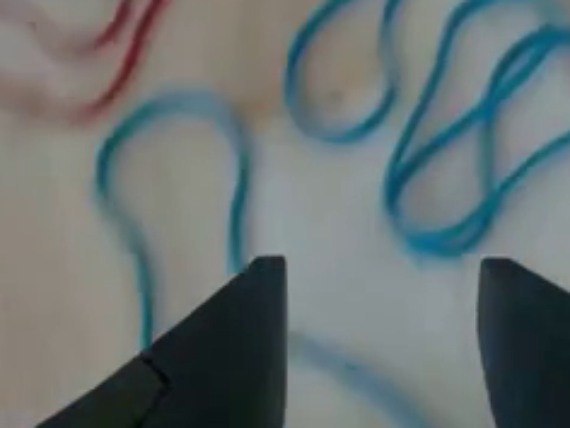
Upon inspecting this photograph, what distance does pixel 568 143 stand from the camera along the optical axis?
19.1 cm

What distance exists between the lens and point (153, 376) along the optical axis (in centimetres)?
7.2

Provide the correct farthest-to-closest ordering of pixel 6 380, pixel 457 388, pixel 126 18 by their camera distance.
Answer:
pixel 126 18 → pixel 6 380 → pixel 457 388

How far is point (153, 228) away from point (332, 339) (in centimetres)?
5.7

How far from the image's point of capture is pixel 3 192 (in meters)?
0.226

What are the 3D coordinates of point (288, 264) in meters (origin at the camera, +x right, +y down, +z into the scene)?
(0.001, 0.013, 0.201)

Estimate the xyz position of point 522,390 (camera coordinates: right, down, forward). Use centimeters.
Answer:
(2.7, 2.0, 9.0)

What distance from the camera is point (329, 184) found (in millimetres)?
204

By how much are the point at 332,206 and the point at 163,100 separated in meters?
0.059

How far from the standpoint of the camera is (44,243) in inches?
8.61

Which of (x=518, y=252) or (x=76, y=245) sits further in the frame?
(x=76, y=245)

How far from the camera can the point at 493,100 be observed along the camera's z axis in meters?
0.198

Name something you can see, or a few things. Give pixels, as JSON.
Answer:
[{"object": "blue band", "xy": [464, 112]}]

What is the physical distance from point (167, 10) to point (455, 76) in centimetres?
8.7

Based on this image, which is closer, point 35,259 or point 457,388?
point 457,388

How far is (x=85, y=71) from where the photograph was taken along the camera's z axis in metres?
0.230

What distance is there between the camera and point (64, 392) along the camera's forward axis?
207mm

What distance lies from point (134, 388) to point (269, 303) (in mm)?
25
